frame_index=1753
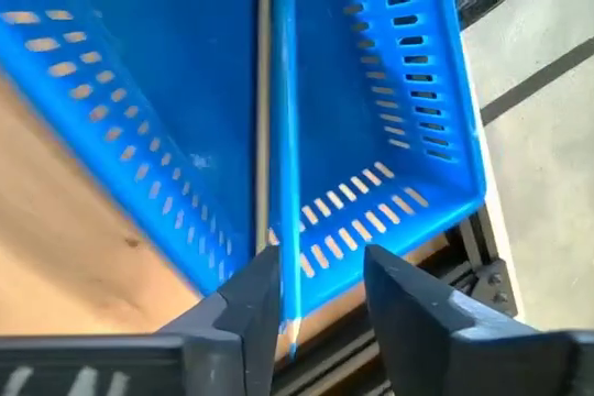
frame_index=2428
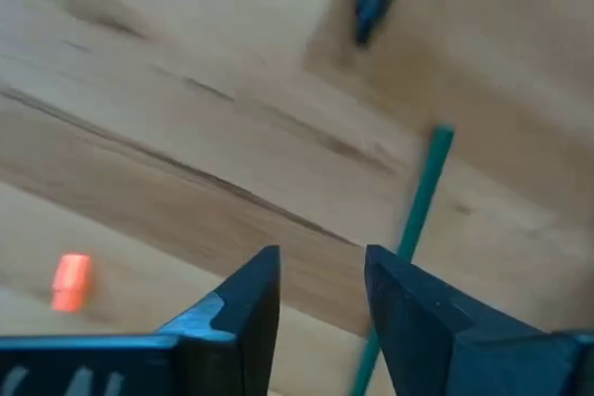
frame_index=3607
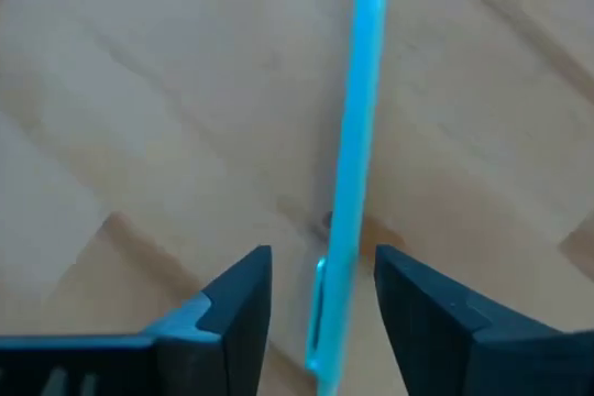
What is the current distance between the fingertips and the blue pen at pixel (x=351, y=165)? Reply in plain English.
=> Estimated at 2.9 cm.
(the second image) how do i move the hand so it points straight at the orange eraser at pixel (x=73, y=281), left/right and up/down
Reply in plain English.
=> 11.4 cm to the left and 3.8 cm down, then it's aligned.
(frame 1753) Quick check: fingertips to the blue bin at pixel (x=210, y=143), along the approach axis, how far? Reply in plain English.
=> 6.1 cm from the fingertips.
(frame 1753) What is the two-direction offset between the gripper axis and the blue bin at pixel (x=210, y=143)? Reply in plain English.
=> Translate 4.8 cm to the left and 2.3 cm up.
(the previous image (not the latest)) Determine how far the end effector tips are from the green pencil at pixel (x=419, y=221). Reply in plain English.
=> The green pencil at pixel (x=419, y=221) is 7.1 cm away.
